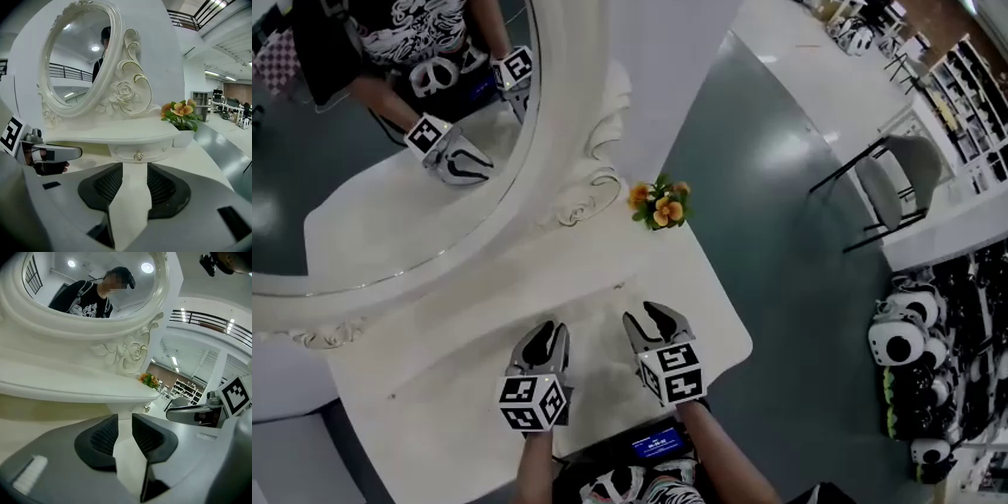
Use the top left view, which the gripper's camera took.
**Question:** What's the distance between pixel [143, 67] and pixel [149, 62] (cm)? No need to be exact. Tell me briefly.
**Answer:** The segment joining pixel [143, 67] and pixel [149, 62] has a length of 3 cm.

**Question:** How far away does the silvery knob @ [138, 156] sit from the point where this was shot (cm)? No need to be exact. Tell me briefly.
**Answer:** Looking through the camera, the silvery knob @ [138, 156] is about 17 cm away.

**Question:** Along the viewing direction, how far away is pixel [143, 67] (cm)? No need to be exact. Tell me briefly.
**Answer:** The depth of pixel [143, 67] is 21 cm.

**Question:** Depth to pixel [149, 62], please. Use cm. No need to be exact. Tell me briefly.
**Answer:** The distance from the camera to pixel [149, 62] is 20 cm.

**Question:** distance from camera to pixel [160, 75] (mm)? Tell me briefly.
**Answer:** The z-distance from the camera to pixel [160, 75] is 215 mm.

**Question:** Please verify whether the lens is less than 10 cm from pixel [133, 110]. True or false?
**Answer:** false

